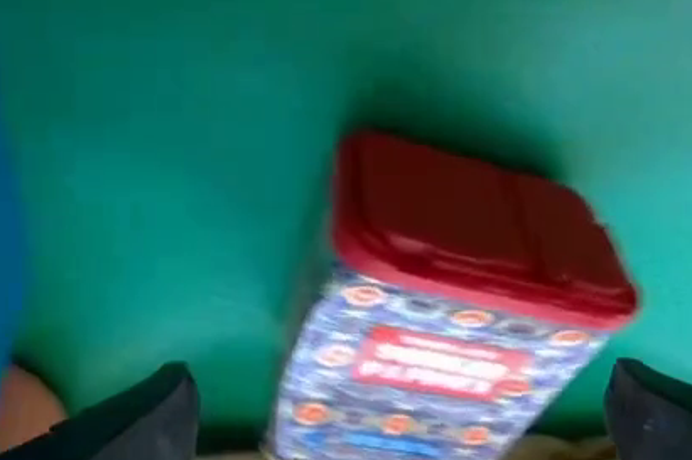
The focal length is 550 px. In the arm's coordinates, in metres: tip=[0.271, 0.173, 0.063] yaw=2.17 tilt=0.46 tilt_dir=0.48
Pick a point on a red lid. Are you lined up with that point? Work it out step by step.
Red lid: pixel (468, 231)
Spot straight below the gripper: (401, 353)
Gap right in the picture ≈ 0.012 m
Gap up in the picture ≈ 0.022 m
Picture right, in the arm's axes = (cos(yaw), sin(yaw)) = (cos(2.17), sin(2.17)) = (-0.564, 0.826)
Picture up, in the arm's axes = (-sin(yaw), cos(yaw)) = (-0.826, -0.564)
Move = gap right × picture right + gap up × picture up = 0.012 × (-0.564, 0.826) + 0.022 × (-0.826, -0.564) = (-0.025, -0.002) m
New position = tip + move = (0.271, 0.173) + (-0.025, -0.002) = (0.246, 0.171) m
Length of the move = √((-0.025)² + (-0.002)²) = 0.025 m
Lined up (within 0.02 m)? 0.025 ≥ 0.02, so no
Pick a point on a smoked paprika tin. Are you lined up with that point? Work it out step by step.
Smoked paprika tin: pixel (475, 297)
Spot straight below the gripper: (401, 353)
Gap right in the picture ≈ 0.013 m
Gap up in the picture ≈ 0.017 m
Picture right, in the arm's axes = (cos(yaw), sin(yaw)) = (cos(2.17), sin(2.17)) = (-0.564, 0.826)
Picture up, in the arm's axes = (-sin(yaw), cos(yaw)) = (-0.826, -0.564)
Move = gap right × picture right + gap up × picture up = 0.013 × (-0.564, 0.826) + 0.017 × (-0.826, -0.564) = (-0.021, 0.001) m
New position = tip + move = (0.271, 0.173) + (-0.021, 0.001) = (0.250, 0.174) m
Length of the move = √((-0.021)² + 0.001²) = 0.021 m
Lined up (within 0.02 m)? 0.021 ≥ 0.02, so no
